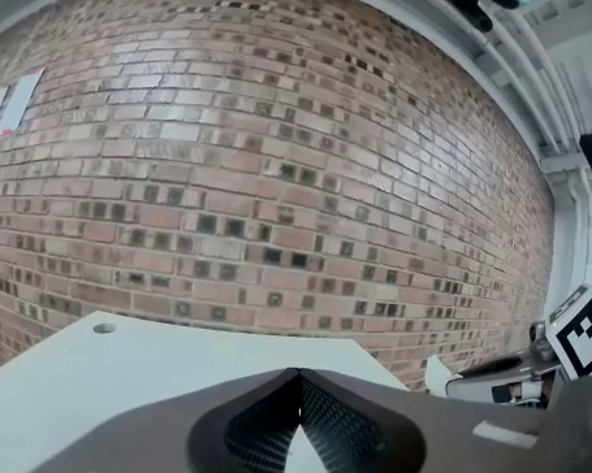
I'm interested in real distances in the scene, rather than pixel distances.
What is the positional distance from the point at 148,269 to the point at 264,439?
55.2cm

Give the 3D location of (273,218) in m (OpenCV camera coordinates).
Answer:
(-0.060, -0.049, 0.539)

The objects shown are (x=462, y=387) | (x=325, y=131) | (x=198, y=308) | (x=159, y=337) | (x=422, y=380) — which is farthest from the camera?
(x=422, y=380)

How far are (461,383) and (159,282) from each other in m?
0.64

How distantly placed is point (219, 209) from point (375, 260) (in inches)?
19.58

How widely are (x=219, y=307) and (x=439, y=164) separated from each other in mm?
976

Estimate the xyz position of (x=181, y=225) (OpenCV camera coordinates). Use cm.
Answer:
(-30.0, -3.7, 47.9)

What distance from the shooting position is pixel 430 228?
0.68m

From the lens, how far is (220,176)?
0.51 meters

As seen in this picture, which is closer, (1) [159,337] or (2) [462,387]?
(2) [462,387]

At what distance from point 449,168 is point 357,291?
27.24 inches

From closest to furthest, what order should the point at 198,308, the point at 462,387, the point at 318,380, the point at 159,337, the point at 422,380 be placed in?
the point at 318,380, the point at 462,387, the point at 159,337, the point at 198,308, the point at 422,380

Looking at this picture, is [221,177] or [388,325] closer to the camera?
[221,177]

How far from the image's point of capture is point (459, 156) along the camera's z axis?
29.83 inches

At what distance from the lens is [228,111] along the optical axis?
520mm

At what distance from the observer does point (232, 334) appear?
470 millimetres

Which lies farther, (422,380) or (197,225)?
(422,380)

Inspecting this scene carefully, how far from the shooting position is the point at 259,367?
0.35 m

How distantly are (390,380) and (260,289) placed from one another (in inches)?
16.07

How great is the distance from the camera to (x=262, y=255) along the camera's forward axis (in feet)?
1.73

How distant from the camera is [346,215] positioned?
1.944 ft

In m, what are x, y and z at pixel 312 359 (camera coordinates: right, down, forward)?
(0.042, 0.298, 0.416)

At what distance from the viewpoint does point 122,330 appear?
342 millimetres
